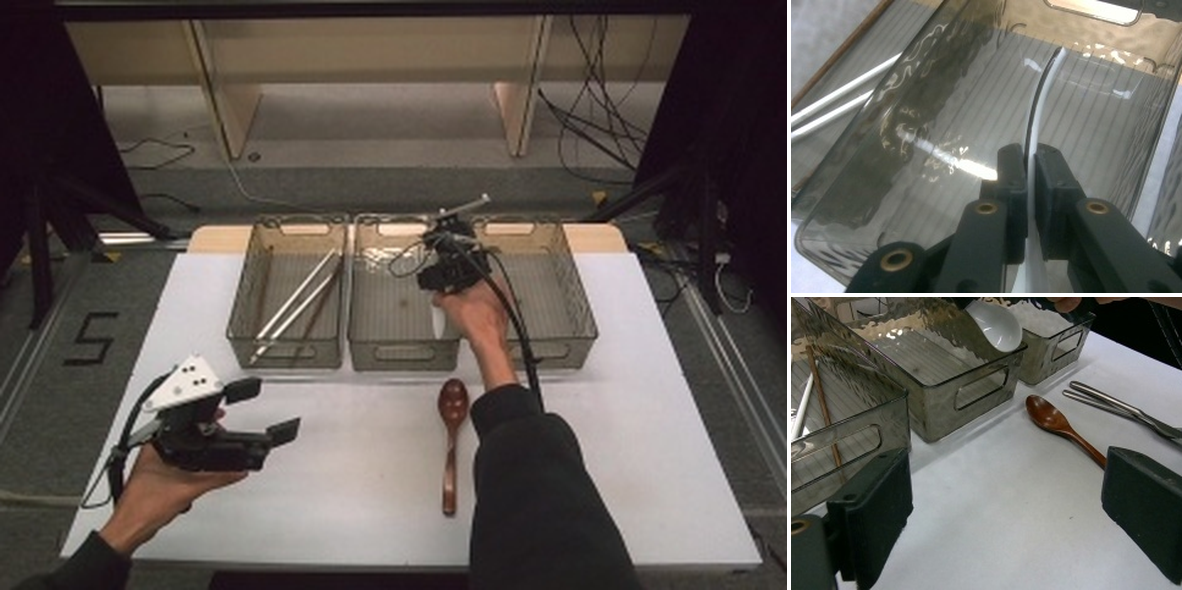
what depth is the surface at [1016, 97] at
24.7 centimeters
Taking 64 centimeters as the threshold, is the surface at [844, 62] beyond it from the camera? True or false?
false
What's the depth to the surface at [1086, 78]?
24.2 centimeters
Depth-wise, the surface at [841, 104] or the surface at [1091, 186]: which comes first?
the surface at [1091, 186]
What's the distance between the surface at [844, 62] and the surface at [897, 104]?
15.6 centimeters
